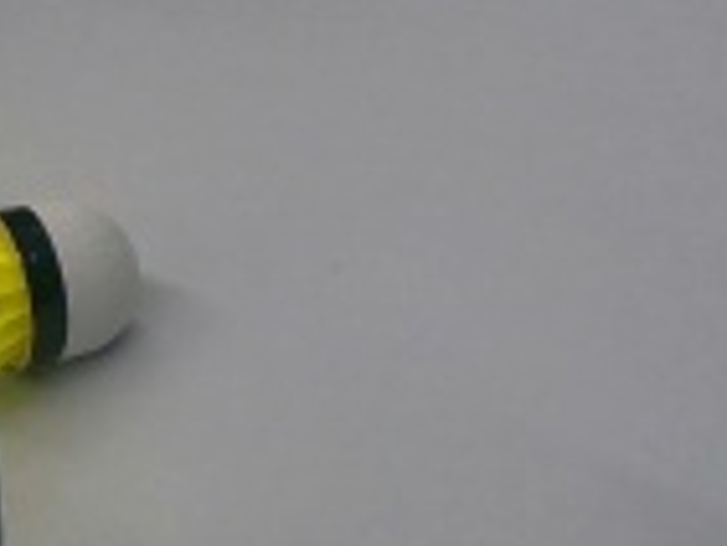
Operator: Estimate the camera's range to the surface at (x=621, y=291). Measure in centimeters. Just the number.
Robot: 19.5
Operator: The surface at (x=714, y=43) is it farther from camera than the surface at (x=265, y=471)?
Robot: Yes
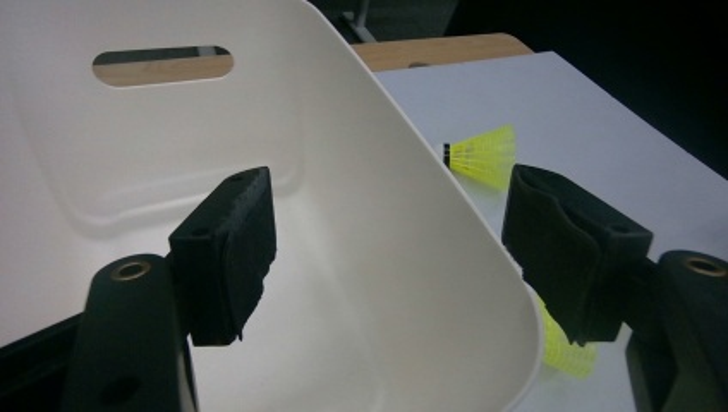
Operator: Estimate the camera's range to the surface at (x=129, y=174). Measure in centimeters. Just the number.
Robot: 27.9
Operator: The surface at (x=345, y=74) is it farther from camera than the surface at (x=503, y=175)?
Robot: No
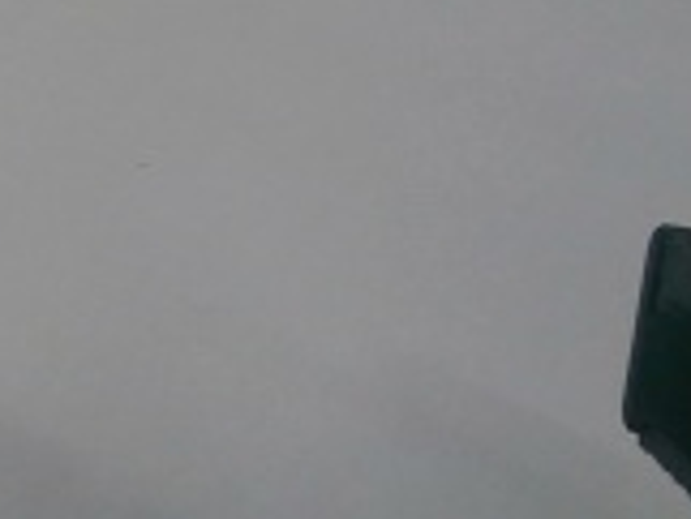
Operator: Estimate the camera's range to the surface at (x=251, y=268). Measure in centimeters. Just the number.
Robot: 17.5
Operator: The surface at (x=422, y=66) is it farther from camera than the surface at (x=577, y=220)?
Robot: Yes
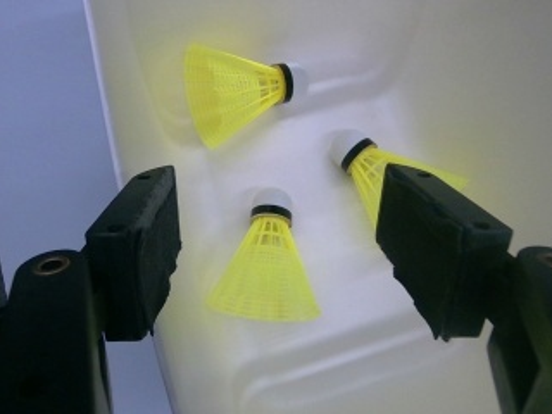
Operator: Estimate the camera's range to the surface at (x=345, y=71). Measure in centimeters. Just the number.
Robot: 27.8
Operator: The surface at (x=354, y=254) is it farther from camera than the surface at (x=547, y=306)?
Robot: Yes
